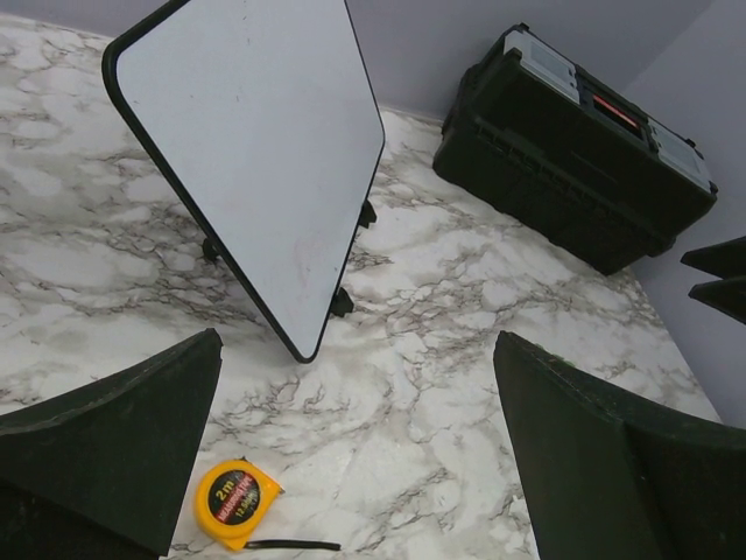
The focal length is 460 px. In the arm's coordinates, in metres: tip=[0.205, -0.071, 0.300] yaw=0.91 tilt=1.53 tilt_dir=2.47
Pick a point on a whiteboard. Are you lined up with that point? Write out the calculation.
Whiteboard: at (245, 96)
Going straight down, the gripper lands at: (211, 505)
Gap right in the image ≈ -0.060 m (measured in the arm's xy plane; from this camera angle, the point appears right of the landing spot)
Gap up in the image ≈ 0.261 m
Image right, in the arm's axes = (cos(yaw), sin(yaw)) = (cos(0.91), sin(0.91)) = (0.614, 0.790)
Image up, in the arm's axes = (-sin(yaw), cos(yaw)) = (-0.790, 0.614)
Move = gap right × image right + gap up × image up = -0.060 × (0.614, 0.790) + 0.261 × (-0.790, 0.614) = (-0.243, 0.113) m
New position = tip + move = (0.205, -0.071) + (-0.243, 0.113) = (-0.038, 0.042) m
Length of the move = √((-0.243)² + 0.113²) = 0.268 m
Lined up (within 0.02 m)? 0.268 ≥ 0.02, so no
